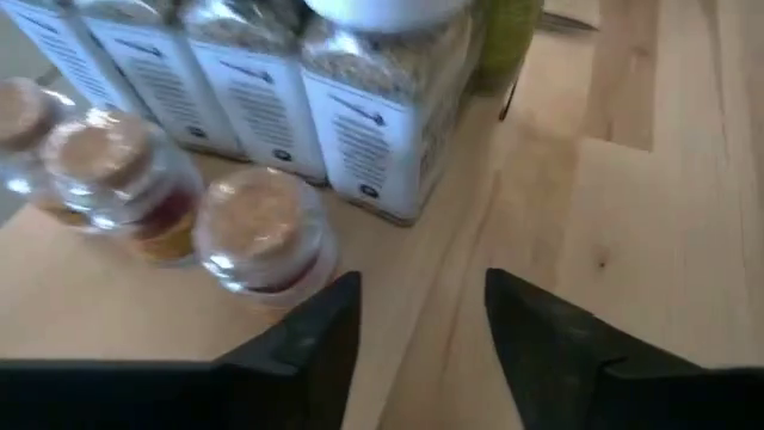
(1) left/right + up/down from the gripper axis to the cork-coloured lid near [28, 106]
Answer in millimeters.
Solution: left by 132mm, up by 47mm
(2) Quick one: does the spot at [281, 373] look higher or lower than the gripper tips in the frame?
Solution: lower
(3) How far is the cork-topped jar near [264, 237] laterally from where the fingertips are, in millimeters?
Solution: left by 43mm
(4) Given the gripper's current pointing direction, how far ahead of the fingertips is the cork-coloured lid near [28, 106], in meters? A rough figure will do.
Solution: about 0.04m
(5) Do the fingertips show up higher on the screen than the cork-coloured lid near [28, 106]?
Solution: no
